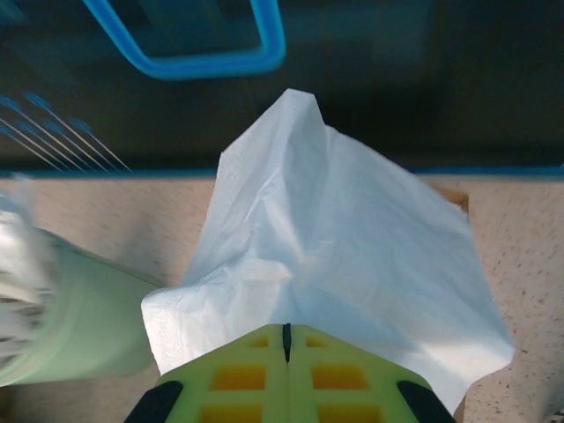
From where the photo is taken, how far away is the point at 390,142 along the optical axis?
347mm

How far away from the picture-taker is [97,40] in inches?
10.47

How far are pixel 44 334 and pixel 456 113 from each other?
351 mm

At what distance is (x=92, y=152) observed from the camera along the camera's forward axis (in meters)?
0.425

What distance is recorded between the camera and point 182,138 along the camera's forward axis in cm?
38.1

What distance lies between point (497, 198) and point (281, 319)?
0.314 m

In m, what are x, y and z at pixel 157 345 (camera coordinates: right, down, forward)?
(-0.059, 0.061, 0.160)

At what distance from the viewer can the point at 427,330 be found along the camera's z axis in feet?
0.396

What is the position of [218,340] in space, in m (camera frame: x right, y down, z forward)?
(-0.026, 0.050, 0.136)

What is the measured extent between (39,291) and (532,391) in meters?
0.370

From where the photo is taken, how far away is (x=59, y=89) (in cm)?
32.3

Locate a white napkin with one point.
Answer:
(335,247)

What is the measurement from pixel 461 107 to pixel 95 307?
0.332 meters

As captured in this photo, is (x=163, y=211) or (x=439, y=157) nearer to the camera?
(x=439, y=157)

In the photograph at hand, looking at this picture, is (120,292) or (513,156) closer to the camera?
(120,292)

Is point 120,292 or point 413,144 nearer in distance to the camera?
point 120,292

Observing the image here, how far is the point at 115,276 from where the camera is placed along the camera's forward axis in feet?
0.928

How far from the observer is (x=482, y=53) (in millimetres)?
241
